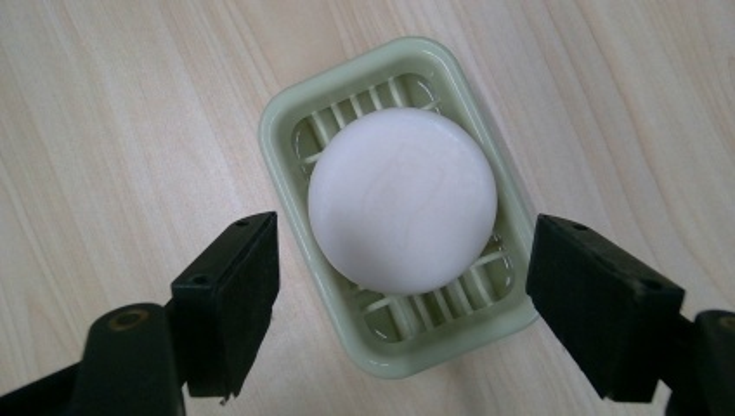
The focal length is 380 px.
<question>Hey, which is nearer the camera, the round white soap or the pale green slotted dish?</question>
<answer>the round white soap</answer>
<question>How wide must the gripper open to fit around the round white soap, in cm?</question>
<answer>6.3 centimetres</answer>
<question>Could you tell me the width of the pale green slotted dish, in cm?</question>
<answer>8.6 centimetres</answer>
<question>longest dimension the pale green slotted dish
[cm]</question>
<answer>12.2 centimetres</answer>
<question>Kindly provide the distance between the pale green slotted dish at pixel (401, 333) and the round white soap at pixel (404, 198). [cm]</question>
<answer>6.7 centimetres</answer>
